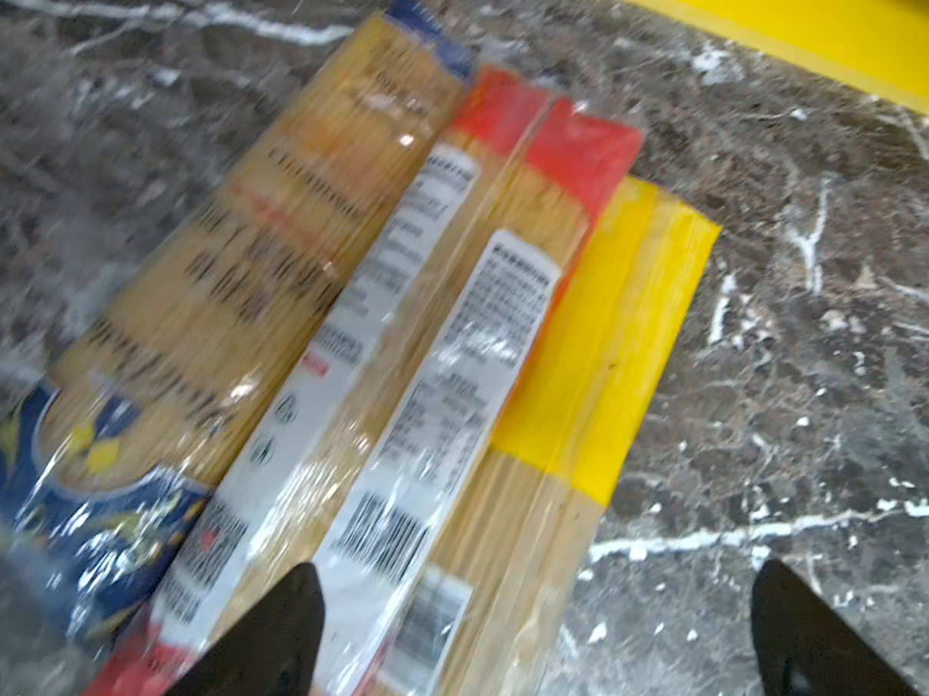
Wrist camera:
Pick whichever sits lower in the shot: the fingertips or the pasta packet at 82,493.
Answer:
The fingertips are lower in the shot.
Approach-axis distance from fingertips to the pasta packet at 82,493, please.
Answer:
2.5 inches.
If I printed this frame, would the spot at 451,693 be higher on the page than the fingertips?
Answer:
No.
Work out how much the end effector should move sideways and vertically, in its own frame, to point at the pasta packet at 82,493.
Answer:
The in-plane displacement from the gripper axis to the pasta packet at 82,493 amounts to 5.9 inches to the left and 1.8 inches down.
